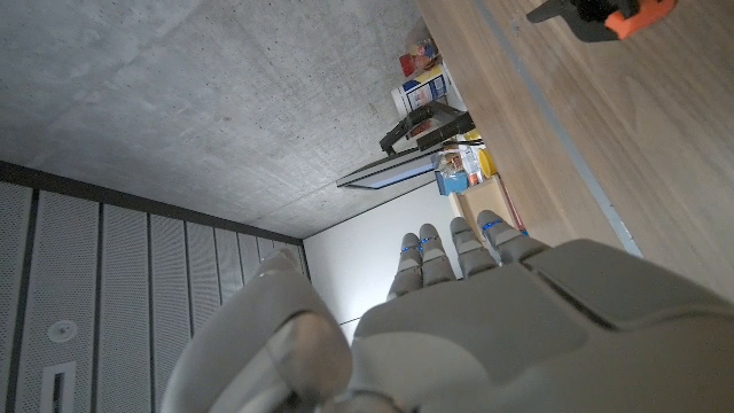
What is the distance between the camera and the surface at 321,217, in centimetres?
240.0
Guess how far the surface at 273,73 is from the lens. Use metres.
0.984
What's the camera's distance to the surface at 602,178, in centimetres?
24.5
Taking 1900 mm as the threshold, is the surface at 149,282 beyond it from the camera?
no
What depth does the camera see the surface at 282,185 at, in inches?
67.3
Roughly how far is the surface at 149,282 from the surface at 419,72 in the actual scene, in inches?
61.4
